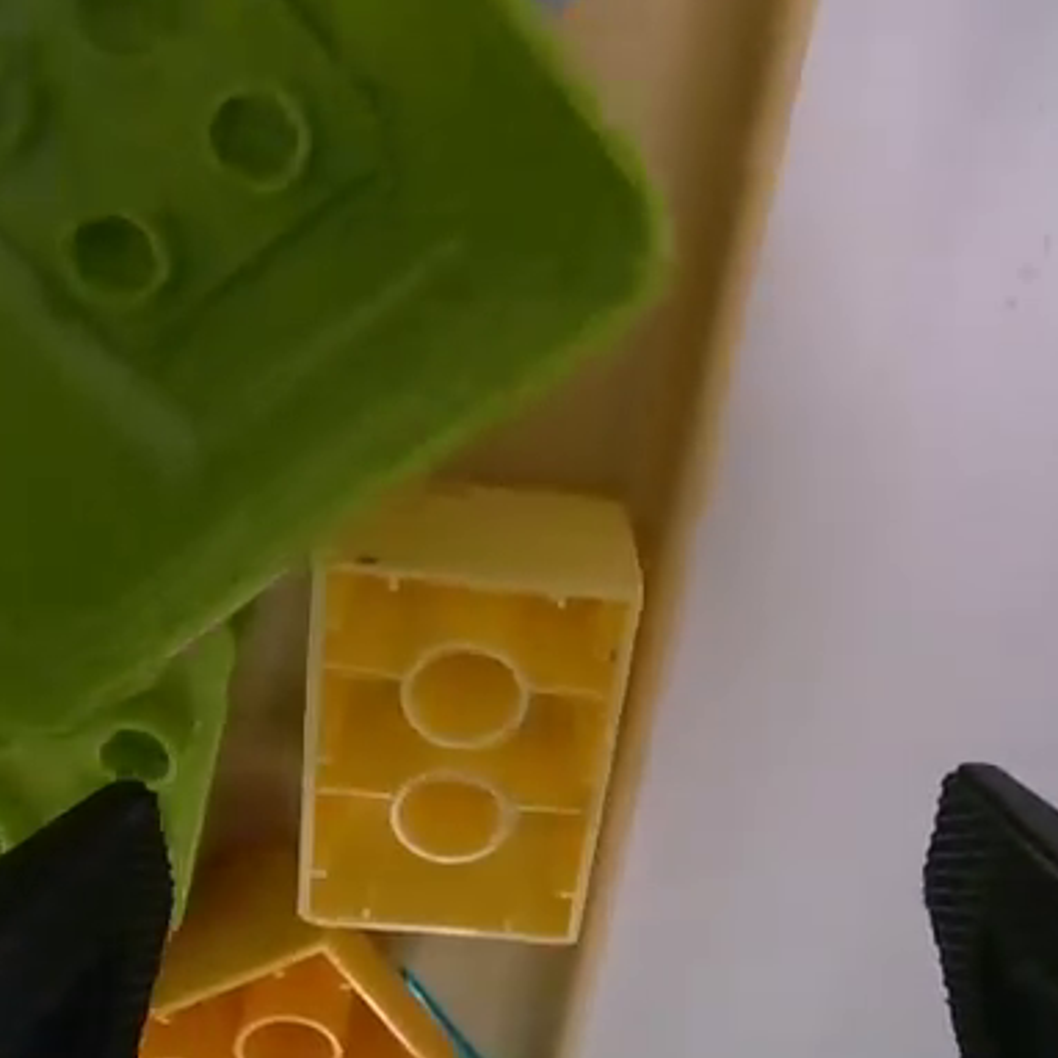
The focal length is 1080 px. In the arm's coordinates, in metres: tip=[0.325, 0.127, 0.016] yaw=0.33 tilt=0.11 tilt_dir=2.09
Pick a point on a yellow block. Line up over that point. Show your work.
Yellow block: pixel (465, 719)
Spot straight below the gripper: (546, 698)
Error right in the image ~ -0.010 m
Error up in the image ~ -0.003 m
Image right, in the arm's axes = (cos(yaw), sin(yaw)) = (cos(0.33), sin(0.33)) = (0.946, 0.324)
Image up, in the arm's axes = (-sin(yaw), cos(yaw)) = (-0.324, 0.946)
Move = error right * image right + error up * image up = -0.010 * (0.946, 0.324) + (-0.003) * (-0.324, 0.946) = (-0.008, -0.006) m
Target = tip + move = (0.325, 0.127) + (-0.008, -0.006) = (0.317, 0.121) m
Distance to move = sqrt((-0.008)**2 + (-0.006)**2) = 0.010 m
Lined up to begin with (within 0.02 m)? 0.010 < 0.02, so yes
